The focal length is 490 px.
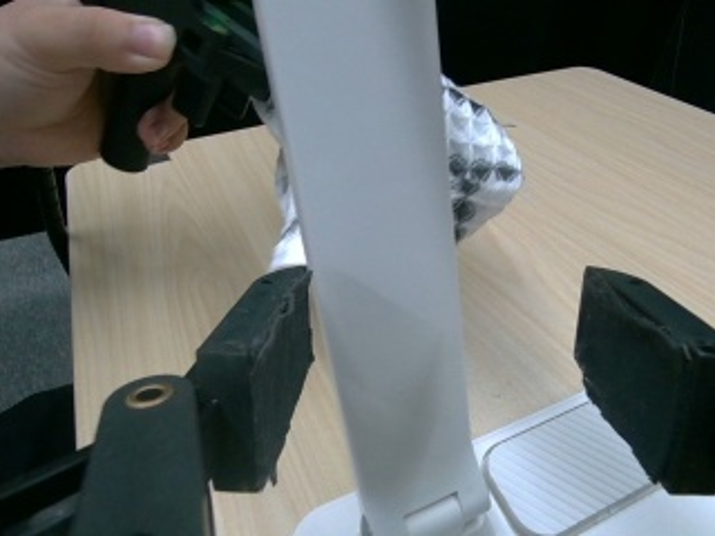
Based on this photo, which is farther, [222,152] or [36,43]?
[222,152]

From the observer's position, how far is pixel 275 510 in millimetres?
191

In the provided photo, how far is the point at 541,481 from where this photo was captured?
0.171 m

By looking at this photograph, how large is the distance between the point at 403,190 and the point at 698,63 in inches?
67.44

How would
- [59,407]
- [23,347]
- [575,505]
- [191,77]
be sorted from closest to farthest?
1. [575,505]
2. [191,77]
3. [59,407]
4. [23,347]

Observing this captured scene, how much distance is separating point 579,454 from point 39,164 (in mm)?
284

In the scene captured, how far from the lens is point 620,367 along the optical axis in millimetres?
80

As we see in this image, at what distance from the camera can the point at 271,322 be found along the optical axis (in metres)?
0.077

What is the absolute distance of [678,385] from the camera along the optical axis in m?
0.065

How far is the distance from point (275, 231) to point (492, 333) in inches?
6.41

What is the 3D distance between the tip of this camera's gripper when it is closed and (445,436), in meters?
0.051

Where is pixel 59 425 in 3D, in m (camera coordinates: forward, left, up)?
(0.298, 0.173, -0.092)

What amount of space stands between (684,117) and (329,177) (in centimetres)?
52.4

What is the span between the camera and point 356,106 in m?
0.102

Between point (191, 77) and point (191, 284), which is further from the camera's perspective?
point (191, 284)

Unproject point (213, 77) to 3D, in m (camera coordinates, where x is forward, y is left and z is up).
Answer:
(0.208, 0.059, 0.080)

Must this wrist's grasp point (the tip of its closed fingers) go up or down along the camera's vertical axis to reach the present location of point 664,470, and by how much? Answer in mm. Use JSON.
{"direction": "down", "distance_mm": 24}

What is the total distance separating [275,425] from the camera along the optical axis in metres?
0.076

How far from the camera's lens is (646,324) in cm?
7.3

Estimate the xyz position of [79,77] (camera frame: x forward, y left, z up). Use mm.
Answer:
(218, 118, 82)

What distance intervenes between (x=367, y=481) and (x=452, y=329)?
49 mm

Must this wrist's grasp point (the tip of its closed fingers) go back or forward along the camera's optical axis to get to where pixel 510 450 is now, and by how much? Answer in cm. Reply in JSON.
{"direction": "forward", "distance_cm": 6.9}

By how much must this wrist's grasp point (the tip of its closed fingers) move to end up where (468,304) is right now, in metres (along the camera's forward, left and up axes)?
(0.163, -0.044, -0.015)

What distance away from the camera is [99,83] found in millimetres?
242

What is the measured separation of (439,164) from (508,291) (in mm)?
187

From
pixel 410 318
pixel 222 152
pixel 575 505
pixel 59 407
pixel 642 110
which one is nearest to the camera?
pixel 410 318

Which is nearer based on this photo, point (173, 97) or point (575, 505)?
point (575, 505)
